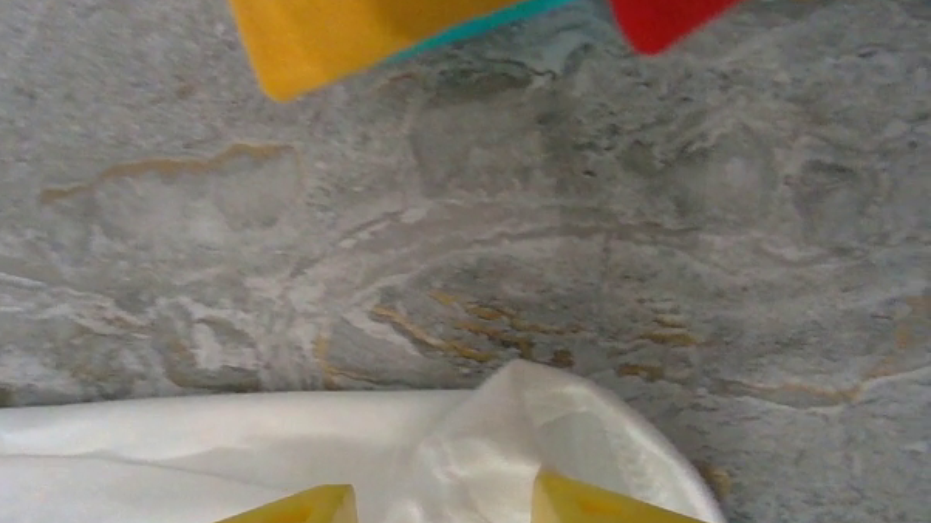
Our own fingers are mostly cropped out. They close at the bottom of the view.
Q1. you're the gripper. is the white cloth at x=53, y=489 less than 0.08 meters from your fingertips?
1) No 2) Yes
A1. 1

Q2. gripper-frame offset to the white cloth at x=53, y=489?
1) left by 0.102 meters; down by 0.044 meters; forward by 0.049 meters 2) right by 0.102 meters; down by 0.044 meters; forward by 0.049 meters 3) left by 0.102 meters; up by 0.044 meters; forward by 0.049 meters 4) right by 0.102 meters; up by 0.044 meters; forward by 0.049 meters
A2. 1

